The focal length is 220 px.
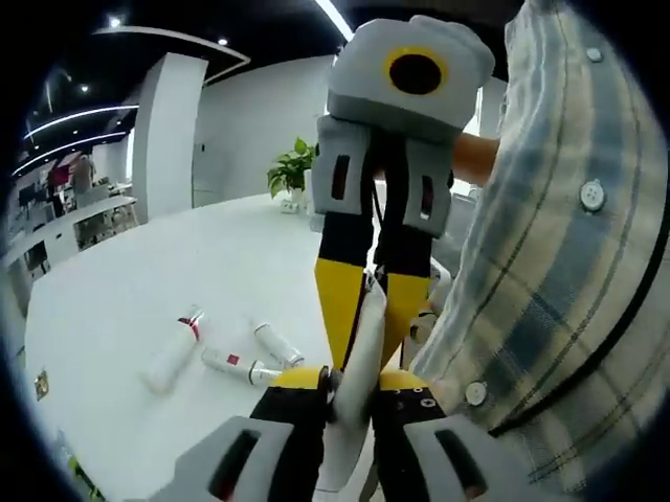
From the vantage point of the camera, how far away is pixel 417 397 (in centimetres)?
7.1

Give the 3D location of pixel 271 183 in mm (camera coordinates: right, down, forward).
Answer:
(-383, -425, 1059)

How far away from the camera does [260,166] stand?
8.202ft

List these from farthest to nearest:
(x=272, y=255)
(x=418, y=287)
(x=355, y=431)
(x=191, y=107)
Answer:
1. (x=191, y=107)
2. (x=272, y=255)
3. (x=418, y=287)
4. (x=355, y=431)

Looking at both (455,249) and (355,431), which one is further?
(455,249)

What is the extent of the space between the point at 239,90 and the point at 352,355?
357.2cm

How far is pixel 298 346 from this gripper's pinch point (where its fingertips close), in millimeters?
222

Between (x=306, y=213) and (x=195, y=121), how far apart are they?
238.7cm

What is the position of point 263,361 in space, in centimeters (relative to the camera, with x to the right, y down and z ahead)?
(-11.7, 13.9, 28.1)

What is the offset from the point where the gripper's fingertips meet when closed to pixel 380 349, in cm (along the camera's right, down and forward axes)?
(1.7, -1.7, -4.2)

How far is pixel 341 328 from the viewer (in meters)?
0.09

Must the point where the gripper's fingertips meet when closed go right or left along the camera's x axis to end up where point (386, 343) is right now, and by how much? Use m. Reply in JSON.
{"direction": "right", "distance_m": 0.021}

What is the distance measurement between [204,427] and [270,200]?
1350 mm

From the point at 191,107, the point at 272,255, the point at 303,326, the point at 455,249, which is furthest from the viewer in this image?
the point at 191,107

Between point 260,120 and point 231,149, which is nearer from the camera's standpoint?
point 260,120

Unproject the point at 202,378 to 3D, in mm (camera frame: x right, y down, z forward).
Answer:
(-194, 154, 226)

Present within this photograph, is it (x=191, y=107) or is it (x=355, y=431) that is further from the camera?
(x=191, y=107)

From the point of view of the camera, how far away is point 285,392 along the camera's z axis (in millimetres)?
75

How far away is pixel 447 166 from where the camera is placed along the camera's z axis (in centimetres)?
11.0

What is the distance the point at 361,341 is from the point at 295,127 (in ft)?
9.10

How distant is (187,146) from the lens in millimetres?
1908

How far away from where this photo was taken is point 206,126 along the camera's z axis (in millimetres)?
2415

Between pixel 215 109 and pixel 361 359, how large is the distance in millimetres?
3813

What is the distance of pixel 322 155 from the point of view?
4.04 inches

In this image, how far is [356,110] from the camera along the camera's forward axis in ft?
0.31

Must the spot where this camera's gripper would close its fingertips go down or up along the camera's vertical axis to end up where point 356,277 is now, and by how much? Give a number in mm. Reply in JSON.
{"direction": "up", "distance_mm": 45}

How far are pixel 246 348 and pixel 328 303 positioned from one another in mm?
270
